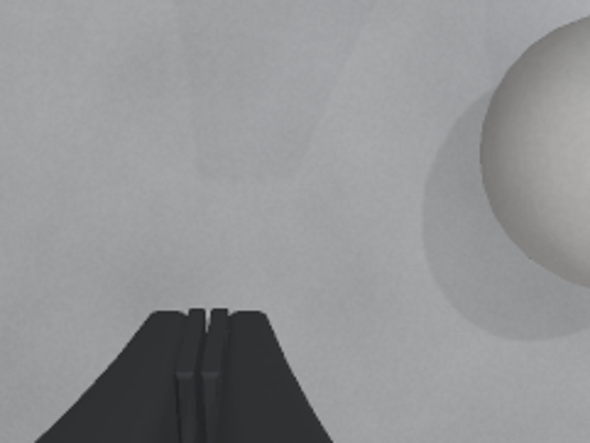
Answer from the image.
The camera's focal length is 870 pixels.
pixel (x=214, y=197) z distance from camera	14.2 centimeters
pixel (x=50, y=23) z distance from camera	13.7 centimeters
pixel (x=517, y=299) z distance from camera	14.6 centimeters
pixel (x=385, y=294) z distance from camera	14.6 centimeters
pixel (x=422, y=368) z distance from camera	14.8 centimeters
